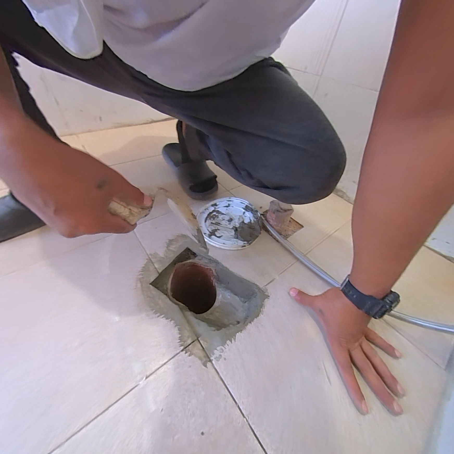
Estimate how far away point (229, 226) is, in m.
0.485
